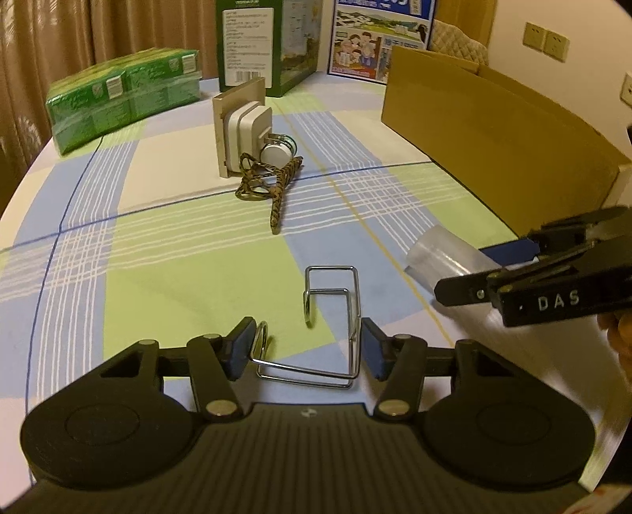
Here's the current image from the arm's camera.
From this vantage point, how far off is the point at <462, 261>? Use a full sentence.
Relative to the camera, the point at <462, 261> sits at a depth of 17.8 cm.
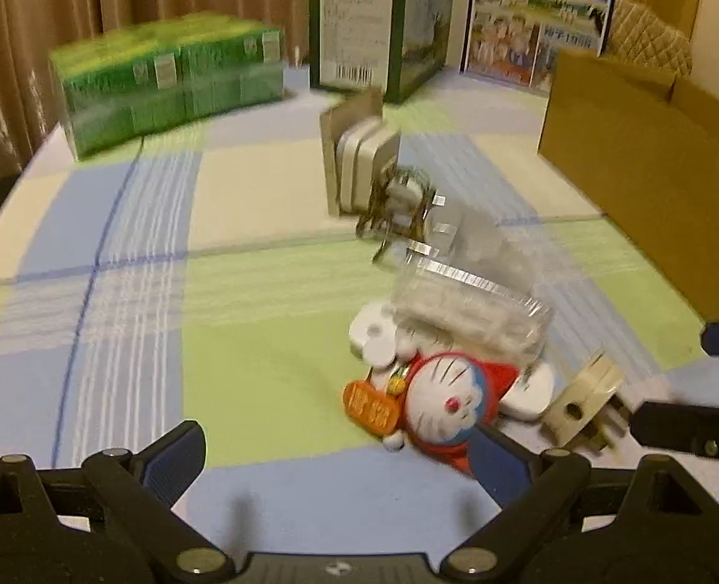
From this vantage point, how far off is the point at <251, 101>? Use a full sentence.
Relative to the camera, the point at <251, 101> sits at a depth of 51.4 cm.
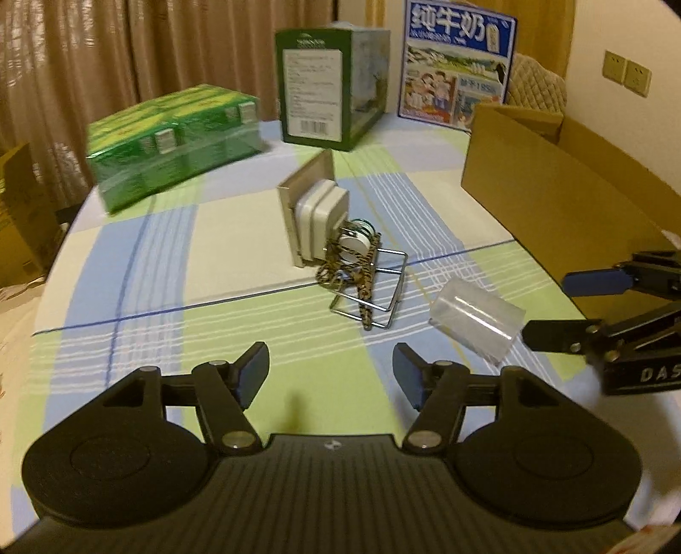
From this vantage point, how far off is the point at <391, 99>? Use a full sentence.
Relative to the camera, the point at <391, 99> sits at a depth of 64.4 cm.
